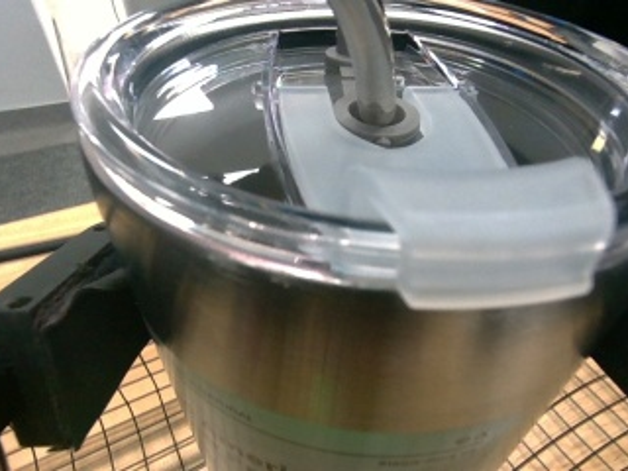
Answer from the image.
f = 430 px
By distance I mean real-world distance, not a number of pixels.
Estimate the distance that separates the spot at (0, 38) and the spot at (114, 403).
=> 148.4 cm.
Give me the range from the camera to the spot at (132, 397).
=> 20.5 cm.
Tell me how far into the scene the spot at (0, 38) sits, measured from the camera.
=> 126.1 cm.
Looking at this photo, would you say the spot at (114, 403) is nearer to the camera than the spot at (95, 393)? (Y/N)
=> N.
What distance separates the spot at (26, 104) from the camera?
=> 140.5 cm.
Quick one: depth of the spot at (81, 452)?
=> 18.8 cm.
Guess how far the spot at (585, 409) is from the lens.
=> 21.2 cm.
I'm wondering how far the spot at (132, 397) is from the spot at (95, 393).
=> 14.9 cm.
